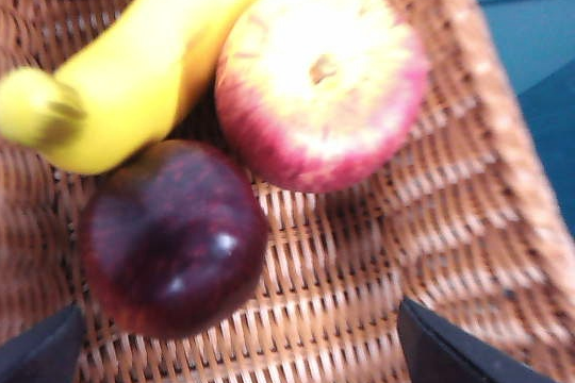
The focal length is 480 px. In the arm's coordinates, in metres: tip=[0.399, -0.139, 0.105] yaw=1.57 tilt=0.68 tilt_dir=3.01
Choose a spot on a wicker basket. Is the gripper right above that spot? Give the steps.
Wicker basket: pixel (351, 296)
Where the gripper would land: (227, 330)
Offset right in the picture ≈ 0.050 m
Offset up in the picture ≈ 0.013 m
Picture right, in the arm's axes = (cos(yaw), sin(yaw)) = (cos(1.57), sin(1.57)) = (0.001, 1.000)
Picture up, in the arm's axes = (-sin(yaw), cos(yaw)) = (-1.000, 0.001)
Move = offset right × picture right + offset up × picture up = 0.050 × (0.001, 1.000) + 0.013 × (-1.000, 0.001) = (-0.013, 0.050) m
Goal = tip + move = (0.399, -0.139) + (-0.013, 0.050) = (0.386, -0.089) m
Distance to move = √((-0.013)² + 0.050²) = 0.052 m
Lined up (within 0.02 m)? 0.052 ≥ 0.02, so no
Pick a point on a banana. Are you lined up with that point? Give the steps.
Banana: pixel (133, 65)
Where the gripper would land: (227, 330)
Offset right in the picture ≈ -0.033 m
Offset up in the picture ≈ 0.075 m
Picture right, in the arm's axes = (cos(yaw), sin(yaw)) = (cos(1.57), sin(1.57)) = (0.001, 1.000)
Picture up, in the arm's axes = (-sin(yaw), cos(yaw)) = (-1.000, 0.001)
Move = offset right × picture right + offset up × picture up = -0.033 × (0.001, 1.000) + 0.075 × (-1.000, 0.001) = (-0.075, -0.033) m
Goal = tip + move = (0.399, -0.139) + (-0.075, -0.033) = (0.324, -0.172) m
Distance to move = √((-0.075)² + (-0.033)²) = 0.082 m
Lined up (within 0.02 m)? 0.082 ≥ 0.02, so no
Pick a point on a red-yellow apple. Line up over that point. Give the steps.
Red-yellow apple: pixel (319, 76)
Where the gripper would land: (227, 330)
Offset right in the picture ≈ 0.023 m
Offset up in the picture ≈ 0.071 m
Picture right, in the arm's axes = (cos(yaw), sin(yaw)) = (cos(1.57), sin(1.57)) = (0.001, 1.000)
Picture up, in the arm's axes = (-sin(yaw), cos(yaw)) = (-1.000, 0.001)
Move = offset right × picture right + offset up × picture up = 0.023 × (0.001, 1.000) + 0.071 × (-1.000, 0.001) = (-0.071, 0.023) m
Goal = tip + move = (0.399, -0.139) + (-0.071, 0.023) = (0.328, -0.116) m
Distance to move = √((-0.071)² + 0.023²) = 0.075 m
Lined up already (within 0.02 m)? 0.075 ≥ 0.02, so no
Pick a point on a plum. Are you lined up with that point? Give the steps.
Plum: pixel (173, 236)
Where the gripper would land: (227, 330)
Offset right in the picture ≈ -0.020 m
Offset up in the picture ≈ 0.021 m
Picture right, in the arm's axes = (cos(yaw), sin(yaw)) = (cos(1.57), sin(1.57)) = (0.001, 1.000)
Picture up, in the arm's axes = (-sin(yaw), cos(yaw)) = (-1.000, 0.001)
Move = offset right × picture right + offset up × picture up = -0.020 × (0.001, 1.000) + 0.021 × (-1.000, 0.001) = (-0.021, -0.020) m
Goal = tip + move = (0.399, -0.139) + (-0.021, -0.020) = (0.378, -0.159) m
Distance to move = √((-0.021)² + (-0.020)²) = 0.029 m
Lined up (within 0.02 m)? 0.029 ≥ 0.02, so no
